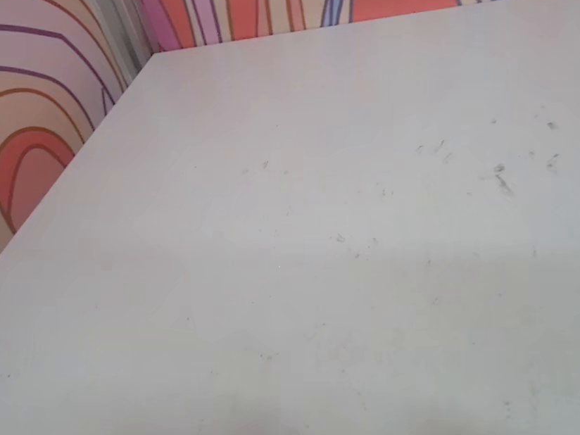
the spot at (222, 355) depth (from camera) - 217 mm.
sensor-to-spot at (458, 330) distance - 203 mm.
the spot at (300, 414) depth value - 190 mm.
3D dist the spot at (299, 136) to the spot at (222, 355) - 165 mm.
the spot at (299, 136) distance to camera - 333 mm.
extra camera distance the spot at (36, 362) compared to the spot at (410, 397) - 52 mm.
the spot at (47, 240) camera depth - 313 mm.
